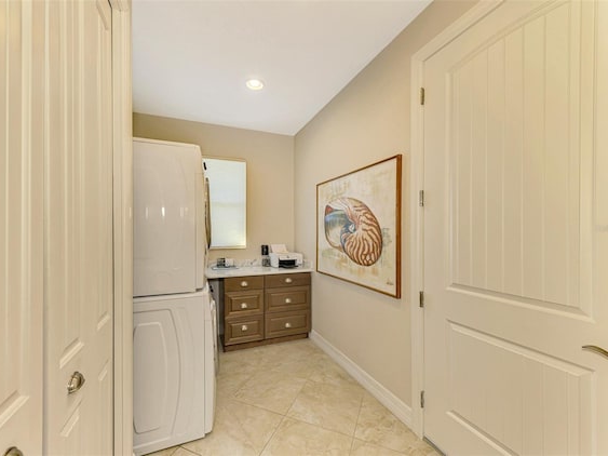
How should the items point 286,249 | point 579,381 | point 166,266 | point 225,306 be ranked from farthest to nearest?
point 286,249, point 225,306, point 166,266, point 579,381

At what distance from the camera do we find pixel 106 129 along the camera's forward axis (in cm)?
95

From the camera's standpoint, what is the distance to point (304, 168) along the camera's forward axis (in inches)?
129

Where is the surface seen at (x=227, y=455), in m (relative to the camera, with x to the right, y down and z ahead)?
(-0.45, 1.31, 1.46)

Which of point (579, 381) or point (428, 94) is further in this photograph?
point (428, 94)

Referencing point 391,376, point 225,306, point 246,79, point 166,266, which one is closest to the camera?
point 166,266

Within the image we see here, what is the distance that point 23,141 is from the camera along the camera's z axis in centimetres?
48

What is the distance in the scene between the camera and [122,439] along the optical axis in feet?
3.60

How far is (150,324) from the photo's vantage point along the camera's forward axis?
1406 millimetres

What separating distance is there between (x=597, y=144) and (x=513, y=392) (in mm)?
1037

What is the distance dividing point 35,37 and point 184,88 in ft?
6.87

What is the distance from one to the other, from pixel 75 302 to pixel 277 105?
8.31 ft

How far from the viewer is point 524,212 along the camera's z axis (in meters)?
1.15

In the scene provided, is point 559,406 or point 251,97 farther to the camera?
point 251,97

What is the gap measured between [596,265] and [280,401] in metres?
1.95

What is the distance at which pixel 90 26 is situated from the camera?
814 mm

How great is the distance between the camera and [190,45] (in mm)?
1813

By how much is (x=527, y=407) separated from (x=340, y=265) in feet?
4.96

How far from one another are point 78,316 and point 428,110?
190 centimetres

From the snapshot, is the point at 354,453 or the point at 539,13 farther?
the point at 354,453

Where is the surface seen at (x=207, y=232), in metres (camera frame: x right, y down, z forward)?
(-0.84, 0.04, 2.17)

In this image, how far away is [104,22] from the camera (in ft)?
3.12

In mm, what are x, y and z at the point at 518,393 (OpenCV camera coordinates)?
(914, 711, 1171)
